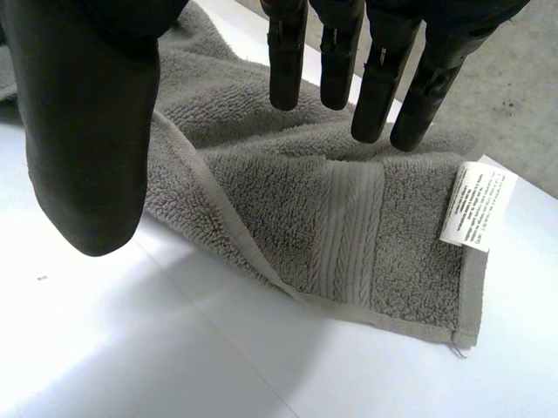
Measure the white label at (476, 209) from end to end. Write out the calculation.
Real span ≈ 4.6 cm
Edge pixels: (466, 244), (490, 165)
Span in the image = √((490 − 466)² + (244 − 165)²) = 83 px
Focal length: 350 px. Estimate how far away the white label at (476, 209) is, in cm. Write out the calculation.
Distance = focal length × real span / span in the image = 350 × 4.6 / 83 = 19.4 cm
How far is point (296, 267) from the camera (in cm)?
19.0
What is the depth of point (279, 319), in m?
0.168
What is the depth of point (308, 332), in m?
0.168
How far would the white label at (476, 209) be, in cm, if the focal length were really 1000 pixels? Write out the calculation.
Distance = focal length × real span / span in the image = 1000 × 4.6 / 83 = 55.4 cm
